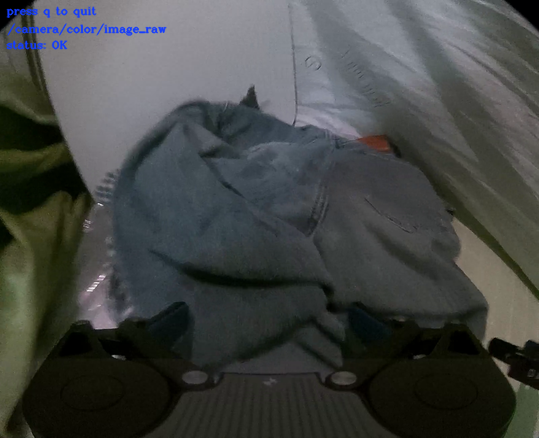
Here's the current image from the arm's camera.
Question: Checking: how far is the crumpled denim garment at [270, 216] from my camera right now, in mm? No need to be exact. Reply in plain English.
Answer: The distance from the camera to the crumpled denim garment at [270, 216] comes out to 193 mm.

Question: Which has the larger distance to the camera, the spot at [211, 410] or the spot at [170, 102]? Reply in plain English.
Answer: As for the spot at [211, 410] and the spot at [170, 102], the farther away is the spot at [170, 102].

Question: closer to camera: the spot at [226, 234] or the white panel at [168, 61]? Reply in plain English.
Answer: Between the white panel at [168, 61] and the spot at [226, 234], the nearer to the camera turns out to be the spot at [226, 234].

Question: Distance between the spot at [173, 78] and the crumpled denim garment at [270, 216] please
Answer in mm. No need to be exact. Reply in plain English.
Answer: The distance separating the spot at [173, 78] and the crumpled denim garment at [270, 216] is roughly 226 mm.

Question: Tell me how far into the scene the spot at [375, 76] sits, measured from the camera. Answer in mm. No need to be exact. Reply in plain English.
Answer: The spot at [375, 76] is at a depth of 286 mm.

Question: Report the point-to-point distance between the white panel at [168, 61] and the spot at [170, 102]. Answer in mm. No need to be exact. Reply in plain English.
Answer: The direct distance between the white panel at [168, 61] and the spot at [170, 102] works out to 57 mm.

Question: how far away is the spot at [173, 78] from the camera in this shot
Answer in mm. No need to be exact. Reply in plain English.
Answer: Measured from the camera, the spot at [173, 78] is 245 mm away.

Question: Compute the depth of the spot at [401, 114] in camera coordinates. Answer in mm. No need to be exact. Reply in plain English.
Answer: The estimated depth of the spot at [401, 114] from the camera is 295 mm.

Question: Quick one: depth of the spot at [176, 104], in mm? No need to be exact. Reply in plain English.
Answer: The spot at [176, 104] appears at a camera distance of 270 mm.

